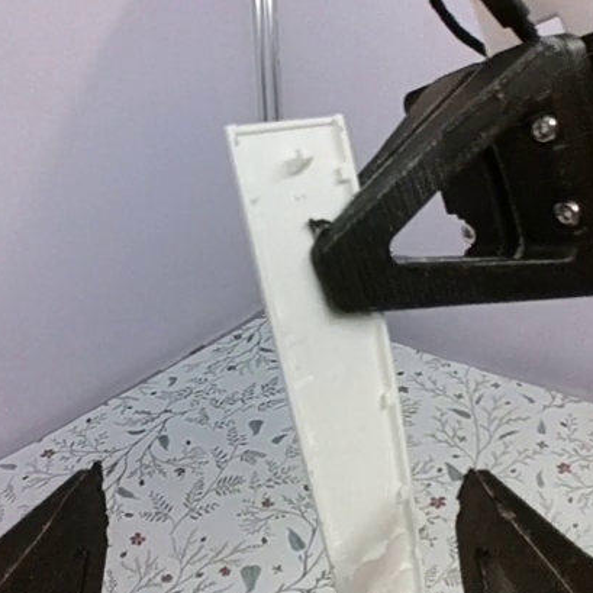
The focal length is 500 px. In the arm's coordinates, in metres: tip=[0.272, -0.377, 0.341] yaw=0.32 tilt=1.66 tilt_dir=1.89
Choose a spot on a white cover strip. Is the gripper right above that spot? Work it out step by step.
White cover strip: pixel (295, 167)
Spot straight below the gripper: below the image
Gap right in the image: about 0.004 m
Gap up in the image: about 0.022 m
Image right, in the arm's axes = (cos(yaw), sin(yaw)) = (cos(0.32), sin(0.32)) = (0.949, 0.315)
Image up, in the arm's axes = (-sin(yaw), cos(yaw)) = (-0.315, 0.949)
Move = gap right * image right + gap up * image up = 0.004 * (0.949, 0.315) + 0.022 * (-0.315, 0.949) = (-0.003, 0.022) m
Goal = tip + move = (0.272, -0.377) + (-0.003, 0.022) = (0.269, -0.355) m
Distance to move = sqrt((-0.003)^2 + 0.022^2) = 0.022 m
Lined up (within 0.02 m)? 0.022 >= 0.02, so no
